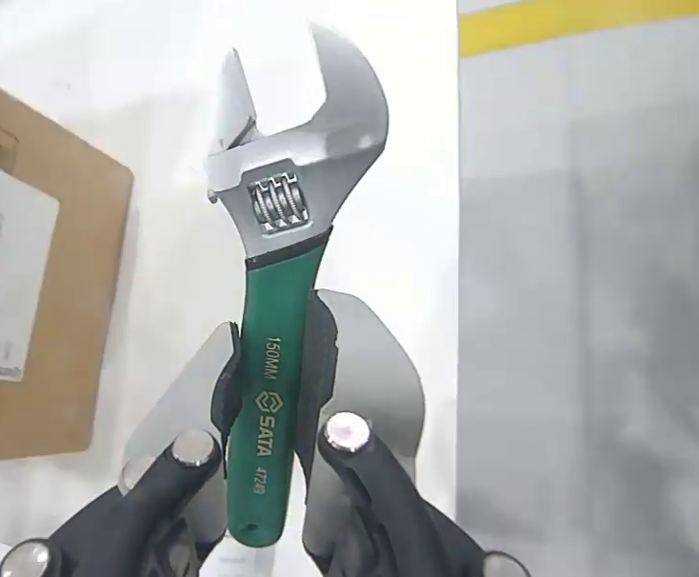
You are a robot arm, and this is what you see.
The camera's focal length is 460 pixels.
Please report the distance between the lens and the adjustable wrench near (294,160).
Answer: 11.4 centimetres or so.
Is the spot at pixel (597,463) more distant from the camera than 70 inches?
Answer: nope
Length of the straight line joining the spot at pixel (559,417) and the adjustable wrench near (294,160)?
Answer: Roughly 80.3 centimetres in a straight line.
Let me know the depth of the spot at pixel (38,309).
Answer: Roughly 27.1 centimetres from the viewpoint.
